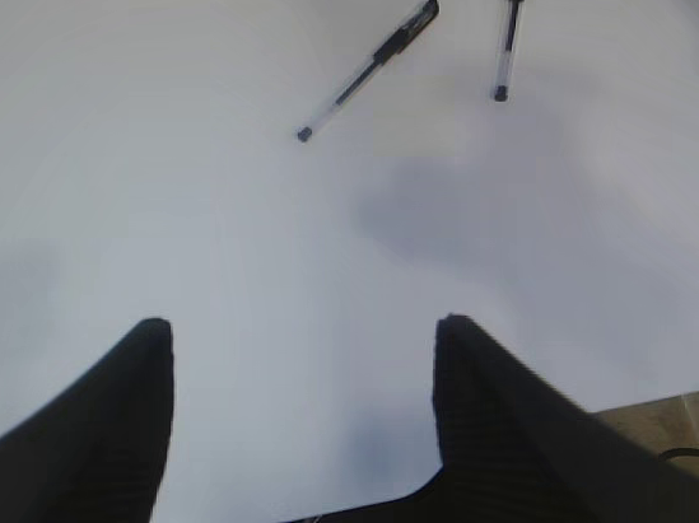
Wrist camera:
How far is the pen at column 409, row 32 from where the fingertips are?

Around 37.7 cm, I'd say.

